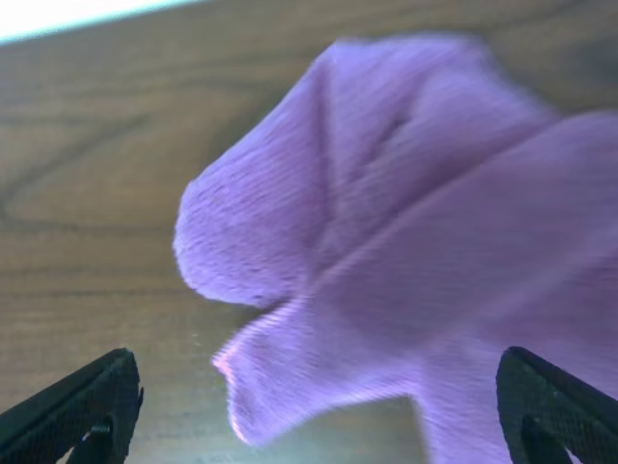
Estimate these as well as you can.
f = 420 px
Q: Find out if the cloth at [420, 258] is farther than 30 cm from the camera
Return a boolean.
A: false
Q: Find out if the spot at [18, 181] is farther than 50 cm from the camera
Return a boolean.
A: false
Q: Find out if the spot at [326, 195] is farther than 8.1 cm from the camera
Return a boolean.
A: true
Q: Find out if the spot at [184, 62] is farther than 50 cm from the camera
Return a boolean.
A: false
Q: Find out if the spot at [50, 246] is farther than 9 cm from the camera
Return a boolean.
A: true
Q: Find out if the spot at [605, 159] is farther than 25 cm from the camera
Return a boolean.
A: false
